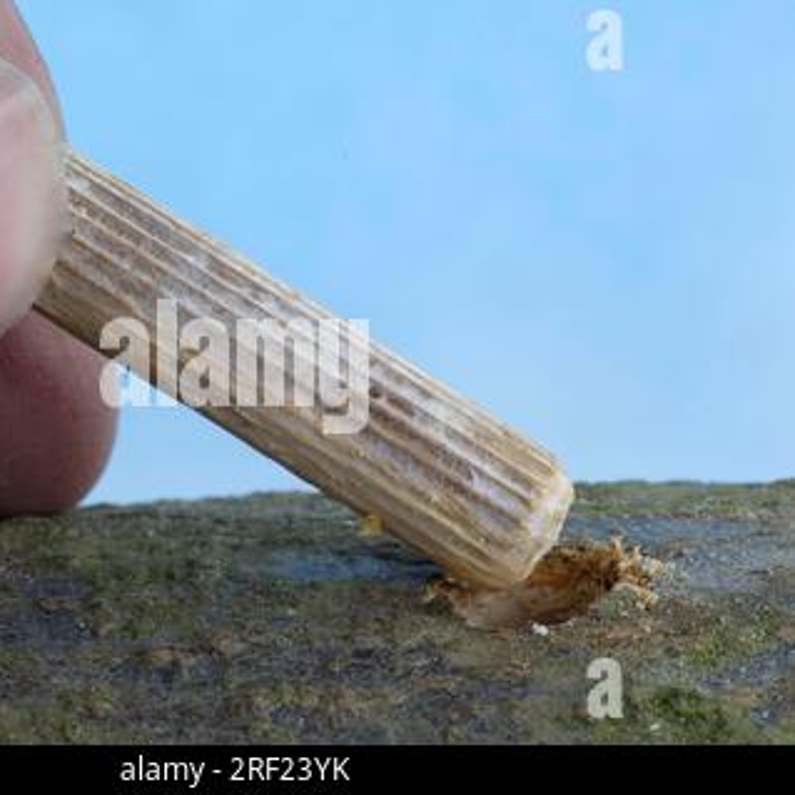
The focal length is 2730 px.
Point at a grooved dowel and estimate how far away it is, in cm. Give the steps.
Location: (297, 422)
Edge pixels: (73, 233), (547, 547)
Size in pixels = sqrt((547 - 73)^2 + (547 - 233)^2) = 569 px
Physical size ≈ 2.9 cm
Distance from the camera = focal length * physical size / size in pixels = 2730 * 2.9 / 569 = 13.9 cm
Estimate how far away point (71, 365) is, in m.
0.180
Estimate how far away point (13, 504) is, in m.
0.175
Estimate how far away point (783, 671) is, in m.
0.134
